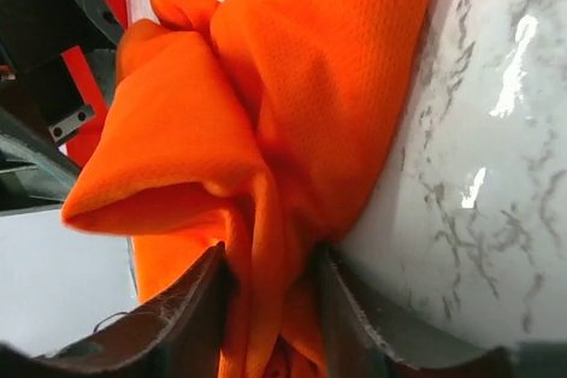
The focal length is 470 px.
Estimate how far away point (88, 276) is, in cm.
95.1
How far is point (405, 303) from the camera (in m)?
0.12
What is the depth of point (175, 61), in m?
0.15
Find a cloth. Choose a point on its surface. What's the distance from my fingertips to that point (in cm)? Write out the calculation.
Where the fingertips would meet: at (271, 257), depth ~ 14.9 cm
Cloth: at (257, 111), depth ~ 12.9 cm
Forward = object depth - fingertip depth = 12.9 - 14.9 = -2.0 cm
Right of the fingertips ~ -0.4 cm
Down from the fingertips ~ -4.3 cm
Straight-line distance = sqrt(forward**2 + right**2 + down**2) = sqrt((-2.0)**2 + (-0.4)**2 + (-4.3)**2) = 4.8 cm
